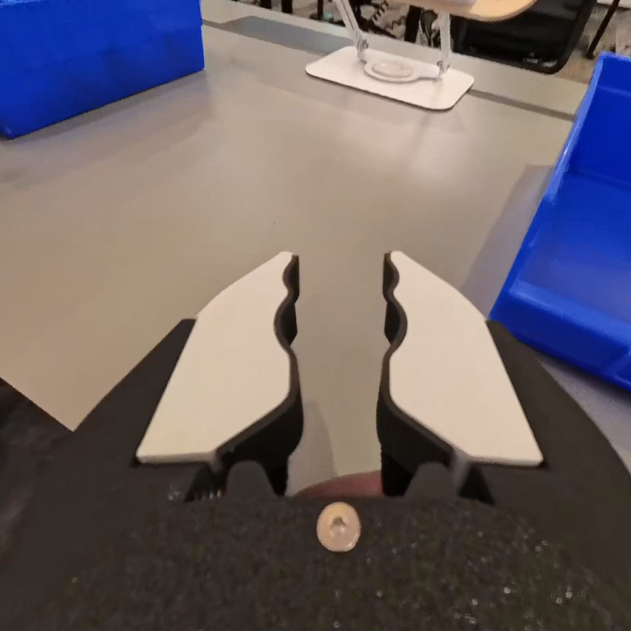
closest to cam between pixel (358, 287) and the white stand at (391, 75)? pixel (358, 287)
closest to cam between pixel (572, 95) and pixel (564, 290)? pixel (564, 290)
closest to cam between pixel (279, 131) and pixel (286, 598)? pixel (286, 598)
distance camera pixel (257, 259)
Round it. Write numbers in words. twenty-six centimetres
How far from pixel (257, 259) is the white stand at (391, 75)? Round it. Write numbers in words. forty centimetres
Estimate how far pixel (279, 131) lies from pixel (564, 290) in the physical scene. Round it. Write numbers in words. thirty-two centimetres
Pixel (244, 240) — depth? Round it. Write numbers in words. twenty-seven centimetres
